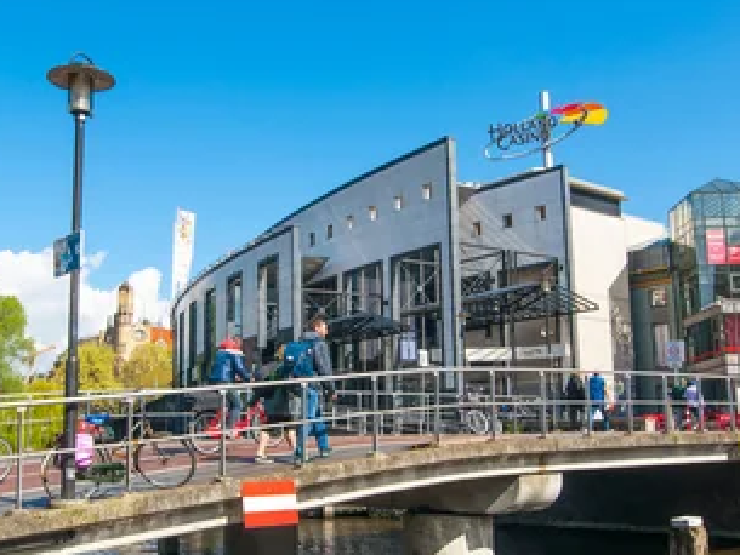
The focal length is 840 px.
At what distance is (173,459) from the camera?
1126 centimetres

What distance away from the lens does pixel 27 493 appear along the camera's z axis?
940 cm

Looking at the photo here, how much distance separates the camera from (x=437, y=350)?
35.3m

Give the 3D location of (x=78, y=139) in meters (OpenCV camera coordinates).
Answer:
(-3.18, -1.51, 8.96)

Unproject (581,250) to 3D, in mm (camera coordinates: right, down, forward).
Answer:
(9480, -1179, 39648)

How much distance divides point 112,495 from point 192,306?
164ft

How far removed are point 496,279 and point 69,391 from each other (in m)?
30.7

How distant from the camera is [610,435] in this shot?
14.7 metres

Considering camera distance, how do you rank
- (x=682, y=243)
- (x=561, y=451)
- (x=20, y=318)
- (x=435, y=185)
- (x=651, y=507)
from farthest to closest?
(x=20, y=318), (x=682, y=243), (x=435, y=185), (x=651, y=507), (x=561, y=451)

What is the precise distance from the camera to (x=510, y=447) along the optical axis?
12962 millimetres

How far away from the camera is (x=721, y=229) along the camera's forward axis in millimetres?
41389

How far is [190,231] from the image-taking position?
5836 centimetres

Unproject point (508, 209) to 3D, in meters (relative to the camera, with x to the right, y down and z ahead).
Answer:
(6.09, -3.02, 38.78)

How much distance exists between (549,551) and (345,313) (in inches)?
791

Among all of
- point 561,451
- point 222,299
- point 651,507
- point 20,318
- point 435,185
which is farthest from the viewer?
point 20,318

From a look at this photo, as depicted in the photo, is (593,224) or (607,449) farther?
(593,224)

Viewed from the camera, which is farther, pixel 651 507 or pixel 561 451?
pixel 651 507

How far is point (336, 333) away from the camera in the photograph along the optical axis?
35672mm

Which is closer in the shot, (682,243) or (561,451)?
(561,451)

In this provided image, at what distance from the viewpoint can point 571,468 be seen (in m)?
14.1

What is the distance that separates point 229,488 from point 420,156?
90.4 ft

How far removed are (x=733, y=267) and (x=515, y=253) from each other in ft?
35.9

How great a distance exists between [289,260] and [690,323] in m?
18.6
